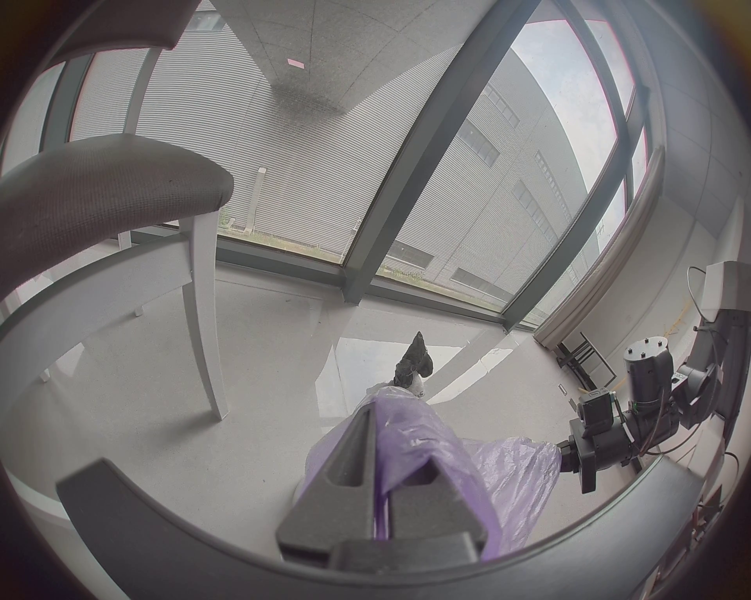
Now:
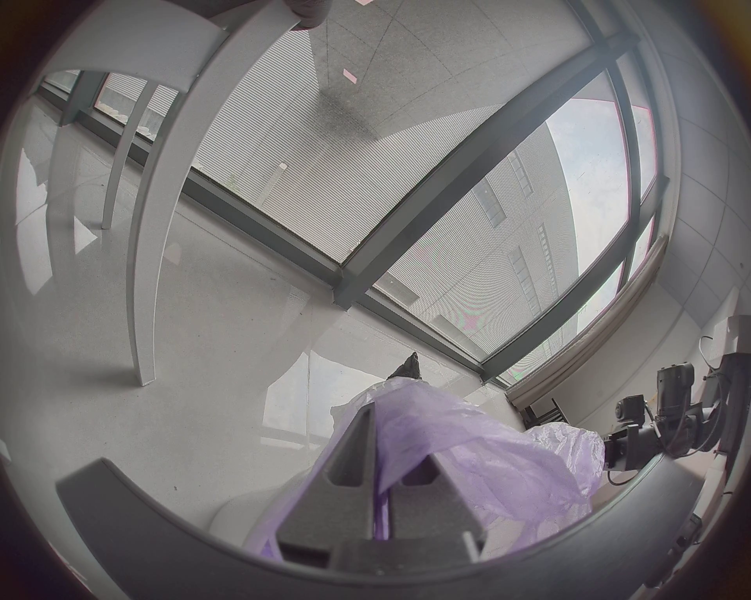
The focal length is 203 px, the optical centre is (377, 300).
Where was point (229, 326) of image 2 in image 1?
[267, 353]
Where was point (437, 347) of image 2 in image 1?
[451, 310]
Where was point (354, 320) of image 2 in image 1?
[368, 311]
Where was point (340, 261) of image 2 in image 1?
[341, 260]
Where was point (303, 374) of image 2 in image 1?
[334, 370]
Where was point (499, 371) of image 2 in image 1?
[522, 315]
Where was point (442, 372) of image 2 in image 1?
[462, 332]
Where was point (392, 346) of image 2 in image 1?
[407, 322]
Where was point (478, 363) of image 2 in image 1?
[498, 314]
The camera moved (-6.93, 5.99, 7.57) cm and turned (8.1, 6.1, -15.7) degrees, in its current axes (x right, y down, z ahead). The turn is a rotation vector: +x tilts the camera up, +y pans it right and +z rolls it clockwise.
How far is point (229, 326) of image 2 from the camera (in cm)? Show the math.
Same point in image 1: (267, 353)
Lens distortion: too large to triangulate
Depth by eye ≈ 35.4 cm
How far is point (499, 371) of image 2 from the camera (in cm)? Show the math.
Same point in image 1: (522, 315)
Lens distortion: too large to triangulate
Depth by eye ≈ 142.2 cm
